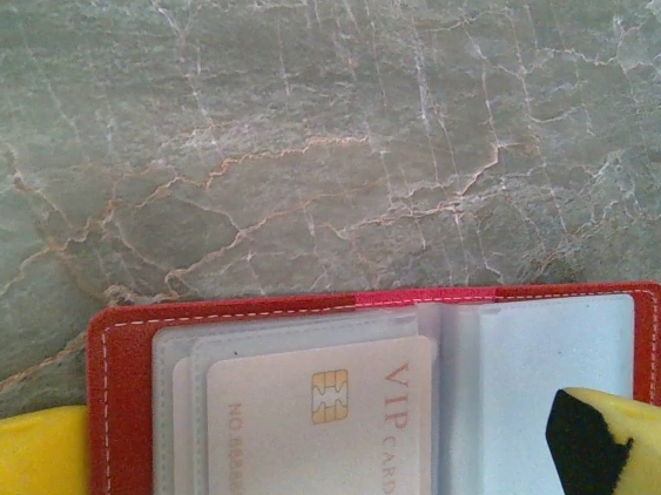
**Depth-wise, the point at [497, 271] or the point at [311, 438]: which comes first?**
The point at [311, 438]

**How far away does the point at [575, 317] sit from the point where this was shot? No need to be exact.**
13 centimeters

**What is the distance between the point at [129, 428] and the point at [311, 438], measured point to point? No need to be exact.**
4 centimeters

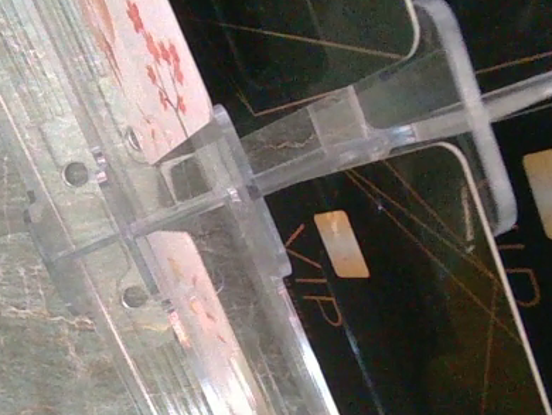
**How far away does the point at [58, 387] sit from the point where this was shot? No need to be exact.**
16 centimeters

**What is the distance between the point at [58, 387] and the point at [40, 262], measured point to point? No need to be exact.**
4 centimeters

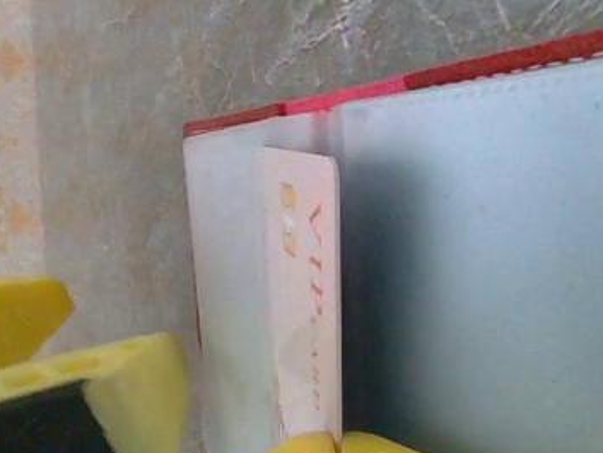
**How far away does the point at [569, 9] sit from the point where this was shot? No need to be exact.**
7 centimeters

